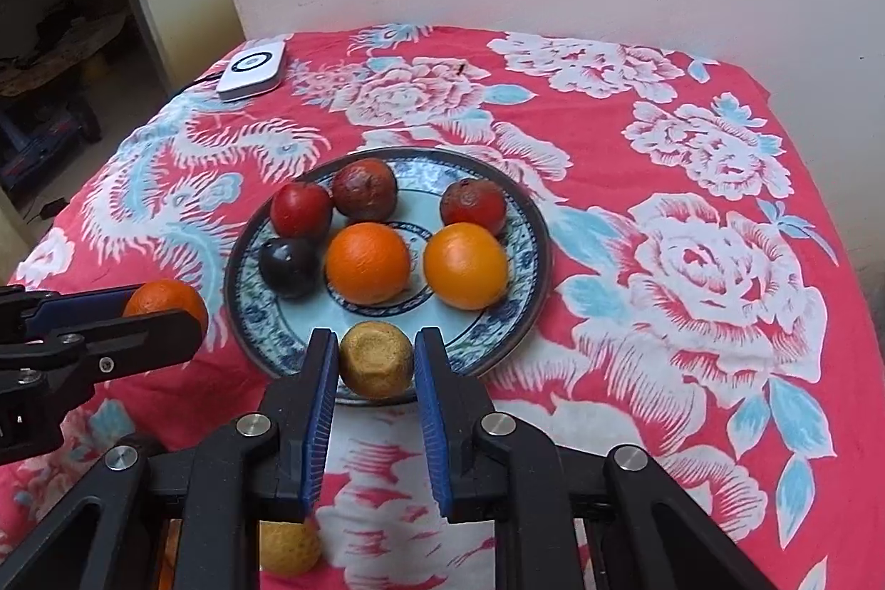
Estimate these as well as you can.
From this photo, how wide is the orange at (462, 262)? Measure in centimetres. 3.1
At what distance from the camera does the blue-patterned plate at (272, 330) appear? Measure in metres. 0.183
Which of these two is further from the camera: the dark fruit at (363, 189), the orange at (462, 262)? dark fruit
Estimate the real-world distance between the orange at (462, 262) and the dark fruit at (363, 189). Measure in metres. 0.065
